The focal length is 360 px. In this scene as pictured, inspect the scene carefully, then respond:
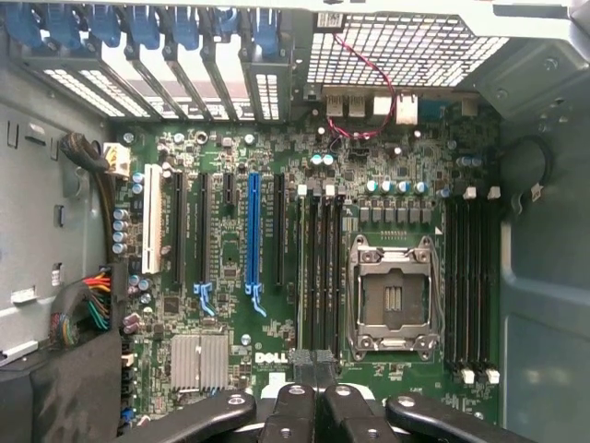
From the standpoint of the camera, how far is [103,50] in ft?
0.64

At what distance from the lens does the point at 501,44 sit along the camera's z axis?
0.21 metres

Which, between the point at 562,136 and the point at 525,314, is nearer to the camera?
the point at 562,136

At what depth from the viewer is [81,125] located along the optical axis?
26.4 centimetres

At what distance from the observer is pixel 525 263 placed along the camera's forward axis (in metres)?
0.28

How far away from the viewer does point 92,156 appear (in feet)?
0.82

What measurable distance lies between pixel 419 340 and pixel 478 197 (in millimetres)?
128

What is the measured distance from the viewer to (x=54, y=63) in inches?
7.84

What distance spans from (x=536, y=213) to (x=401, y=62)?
15.2cm

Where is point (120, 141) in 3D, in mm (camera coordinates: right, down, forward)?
(-146, -70, 302)

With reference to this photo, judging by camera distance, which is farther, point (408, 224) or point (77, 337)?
point (408, 224)

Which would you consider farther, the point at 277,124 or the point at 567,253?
the point at 277,124

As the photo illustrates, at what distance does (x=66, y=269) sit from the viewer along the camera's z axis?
0.818 feet

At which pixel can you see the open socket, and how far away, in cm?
(392,299), 30.2 cm

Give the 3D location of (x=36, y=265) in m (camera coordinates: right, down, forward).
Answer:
(-0.158, 0.024, 0.219)

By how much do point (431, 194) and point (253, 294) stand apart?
0.561 ft

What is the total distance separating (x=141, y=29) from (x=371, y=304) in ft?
0.81

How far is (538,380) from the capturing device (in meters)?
0.26
